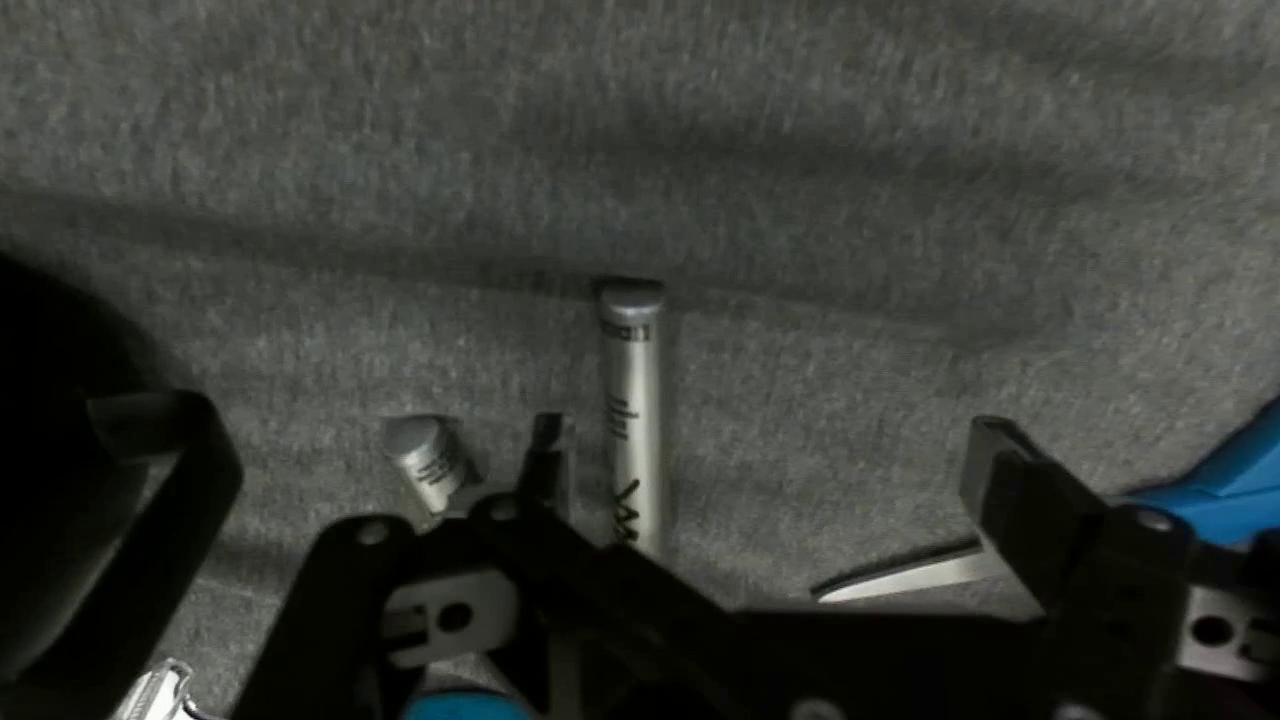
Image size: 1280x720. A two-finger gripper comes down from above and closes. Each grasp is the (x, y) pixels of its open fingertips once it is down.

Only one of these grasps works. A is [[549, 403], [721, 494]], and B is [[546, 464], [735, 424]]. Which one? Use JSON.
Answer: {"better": "B", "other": "slips"}

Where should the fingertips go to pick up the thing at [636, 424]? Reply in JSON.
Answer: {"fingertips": [[558, 436], [716, 426]]}

